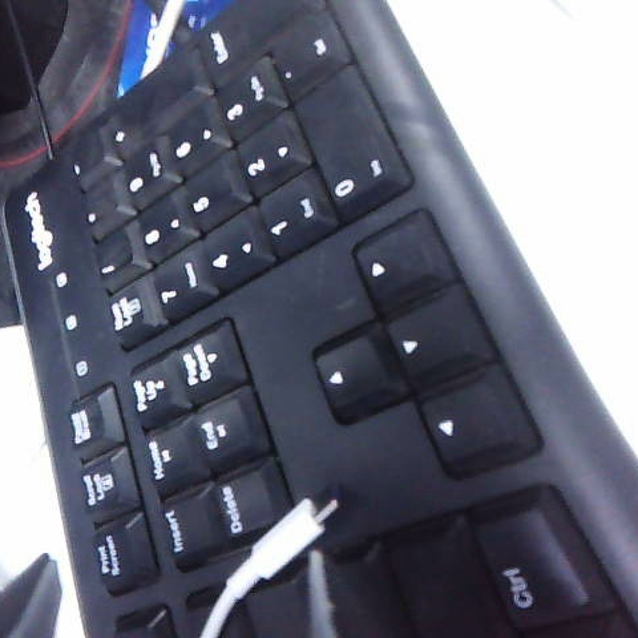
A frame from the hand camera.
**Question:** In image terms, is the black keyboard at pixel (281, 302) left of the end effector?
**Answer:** Nope.

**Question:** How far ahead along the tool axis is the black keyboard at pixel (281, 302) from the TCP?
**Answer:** 0.067 meters.

